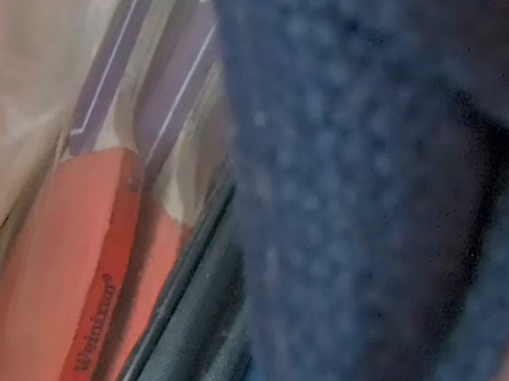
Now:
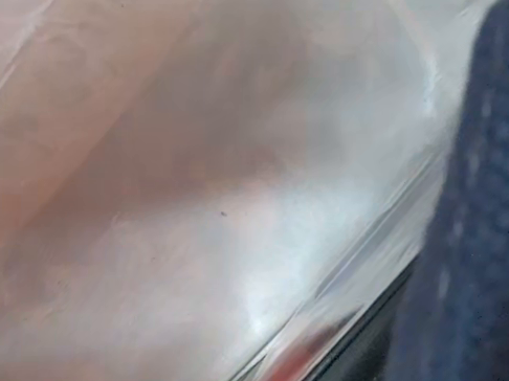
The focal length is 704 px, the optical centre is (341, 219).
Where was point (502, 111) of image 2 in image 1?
moved
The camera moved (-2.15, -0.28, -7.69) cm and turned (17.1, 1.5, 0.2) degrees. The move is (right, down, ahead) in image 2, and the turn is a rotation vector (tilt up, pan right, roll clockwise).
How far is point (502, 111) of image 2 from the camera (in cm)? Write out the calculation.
Same point in image 1: it moved, so can't triangulate
Estimated depth ≈ 6.5 cm
